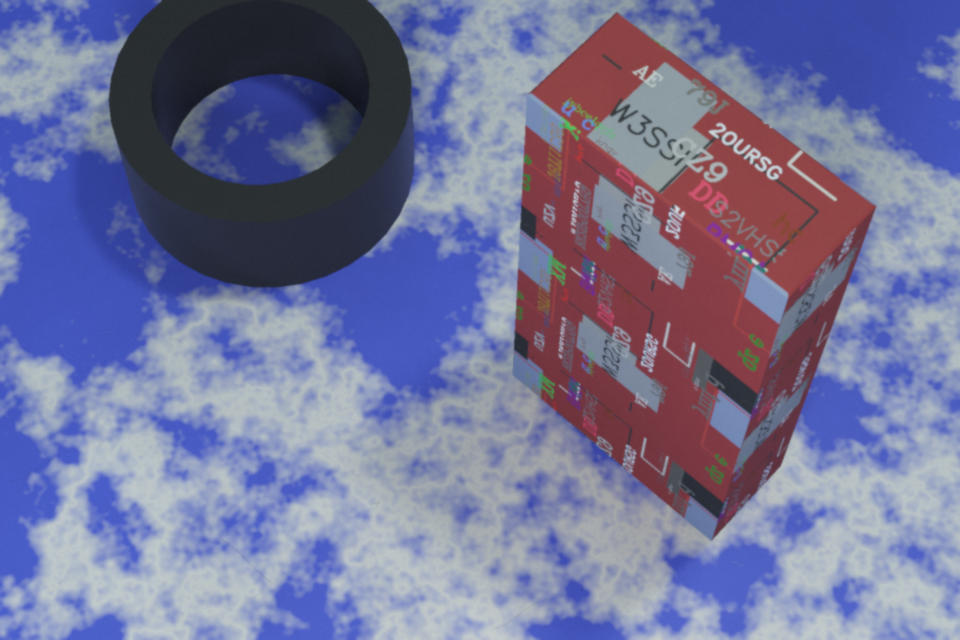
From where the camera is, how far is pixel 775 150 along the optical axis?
1.789 feet

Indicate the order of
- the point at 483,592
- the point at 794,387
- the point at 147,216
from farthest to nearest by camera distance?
the point at 147,216
the point at 483,592
the point at 794,387

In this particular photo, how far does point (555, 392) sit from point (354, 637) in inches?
4.21

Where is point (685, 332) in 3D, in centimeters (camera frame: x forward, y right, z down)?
(58.7, 5.9, 0.4)

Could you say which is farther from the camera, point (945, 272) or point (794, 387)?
point (945, 272)

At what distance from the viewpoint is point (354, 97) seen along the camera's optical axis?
0.758 meters

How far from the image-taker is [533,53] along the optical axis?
77.6 centimetres

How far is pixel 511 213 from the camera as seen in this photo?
0.745m

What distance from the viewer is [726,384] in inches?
23.28

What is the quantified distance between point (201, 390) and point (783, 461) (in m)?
0.203

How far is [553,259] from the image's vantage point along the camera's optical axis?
0.619 m

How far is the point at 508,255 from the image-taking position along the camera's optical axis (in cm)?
73.8

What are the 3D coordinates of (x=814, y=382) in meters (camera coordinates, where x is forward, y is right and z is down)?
(0.716, 0.117, 0.022)

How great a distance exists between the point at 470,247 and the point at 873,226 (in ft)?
0.483

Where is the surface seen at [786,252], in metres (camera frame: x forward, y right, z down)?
(0.532, 0.080, -0.018)

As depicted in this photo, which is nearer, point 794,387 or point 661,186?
point 661,186

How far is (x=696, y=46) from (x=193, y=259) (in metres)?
0.209

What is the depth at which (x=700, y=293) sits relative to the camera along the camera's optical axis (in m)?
0.562

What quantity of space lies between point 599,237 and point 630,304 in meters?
0.027

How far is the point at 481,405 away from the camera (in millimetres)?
711

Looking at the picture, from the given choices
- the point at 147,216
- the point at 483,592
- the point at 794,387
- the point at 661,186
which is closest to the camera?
the point at 661,186

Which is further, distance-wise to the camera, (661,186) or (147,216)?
(147,216)

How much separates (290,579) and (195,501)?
4.3 centimetres
